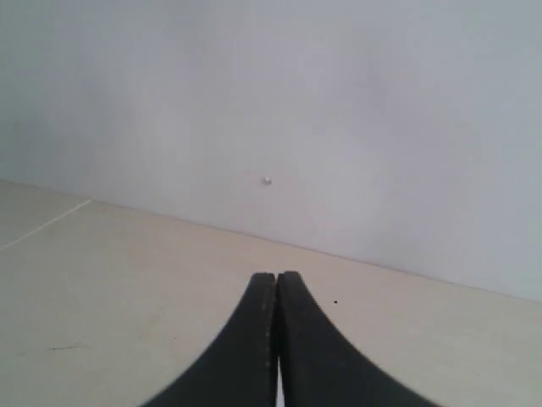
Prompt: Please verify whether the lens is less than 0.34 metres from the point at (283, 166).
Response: No.

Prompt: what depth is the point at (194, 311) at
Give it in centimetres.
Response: 61.3 centimetres.

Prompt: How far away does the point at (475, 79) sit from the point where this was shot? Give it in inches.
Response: 19.4 inches.

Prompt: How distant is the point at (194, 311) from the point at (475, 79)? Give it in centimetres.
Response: 48.2 centimetres.

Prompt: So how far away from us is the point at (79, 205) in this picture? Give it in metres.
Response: 0.930 metres.

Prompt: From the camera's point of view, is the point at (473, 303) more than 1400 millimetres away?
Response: No.

